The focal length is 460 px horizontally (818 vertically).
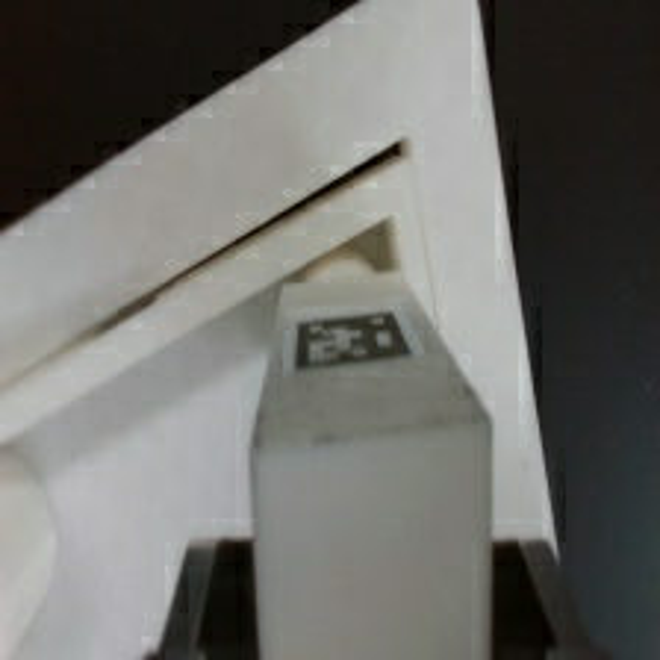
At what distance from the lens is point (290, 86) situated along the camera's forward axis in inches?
4.40

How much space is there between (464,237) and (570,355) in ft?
0.190

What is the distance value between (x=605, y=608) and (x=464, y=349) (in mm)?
90

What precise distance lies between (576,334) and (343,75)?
9.1cm

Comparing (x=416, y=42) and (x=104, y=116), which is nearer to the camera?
(x=416, y=42)

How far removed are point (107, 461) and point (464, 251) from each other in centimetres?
11.9

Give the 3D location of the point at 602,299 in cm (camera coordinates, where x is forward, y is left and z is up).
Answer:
(14.8, -8.4, 0.5)

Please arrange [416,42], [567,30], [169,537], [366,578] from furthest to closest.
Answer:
[169,537] → [567,30] → [416,42] → [366,578]

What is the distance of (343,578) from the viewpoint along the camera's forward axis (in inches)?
2.37

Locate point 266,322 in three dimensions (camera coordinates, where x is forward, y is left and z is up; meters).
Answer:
(0.146, 0.021, 0.000)

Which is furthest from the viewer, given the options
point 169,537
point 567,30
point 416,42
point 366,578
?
point 169,537

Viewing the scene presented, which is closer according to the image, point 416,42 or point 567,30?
point 416,42

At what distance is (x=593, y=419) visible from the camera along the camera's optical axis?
15.4 centimetres

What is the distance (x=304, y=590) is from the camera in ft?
0.198

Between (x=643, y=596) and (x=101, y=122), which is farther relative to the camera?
(x=643, y=596)

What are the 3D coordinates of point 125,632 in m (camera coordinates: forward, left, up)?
(0.164, 0.073, -0.061)

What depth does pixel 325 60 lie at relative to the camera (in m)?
0.111

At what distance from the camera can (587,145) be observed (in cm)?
14.1

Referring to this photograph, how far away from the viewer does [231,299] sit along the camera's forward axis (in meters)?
0.119

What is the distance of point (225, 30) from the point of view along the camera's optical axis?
13.7 cm

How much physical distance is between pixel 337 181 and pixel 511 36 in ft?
0.199

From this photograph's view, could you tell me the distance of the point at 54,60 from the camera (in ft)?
0.456

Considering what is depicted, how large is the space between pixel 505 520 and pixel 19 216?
15.5cm
